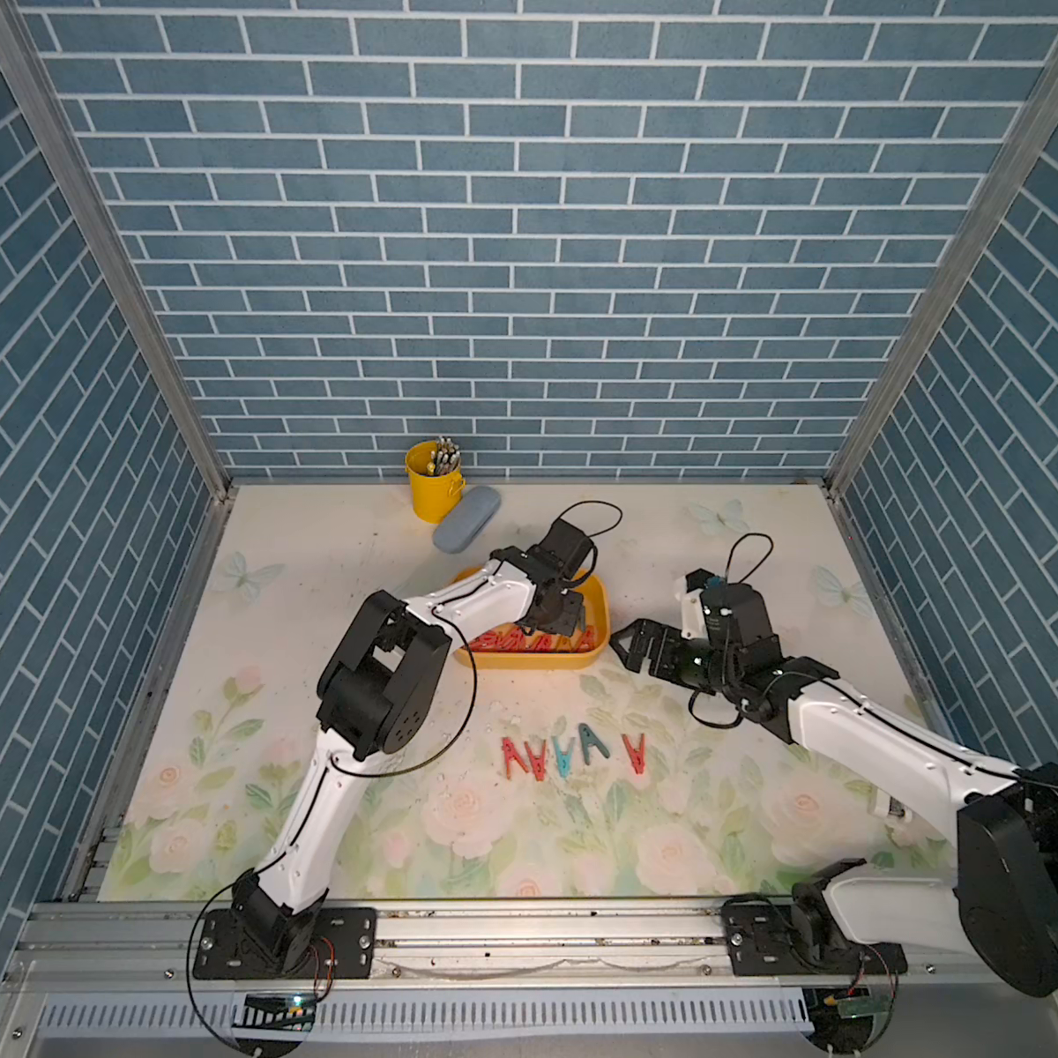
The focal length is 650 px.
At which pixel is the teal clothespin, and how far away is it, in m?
(589, 740), 0.907 m
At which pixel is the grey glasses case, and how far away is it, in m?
(464, 524), 1.138 m
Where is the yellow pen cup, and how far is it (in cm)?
(437, 483), 109.5 cm
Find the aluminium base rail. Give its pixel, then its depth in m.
(638, 978), 0.736 m
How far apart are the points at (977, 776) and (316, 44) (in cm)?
96.1
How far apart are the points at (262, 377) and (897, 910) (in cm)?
108.8
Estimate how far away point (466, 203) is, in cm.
87.5
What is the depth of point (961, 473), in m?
0.940
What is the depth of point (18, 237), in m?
0.752
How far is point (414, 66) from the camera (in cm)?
75.4
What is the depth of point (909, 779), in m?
0.505
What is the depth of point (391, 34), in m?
0.731
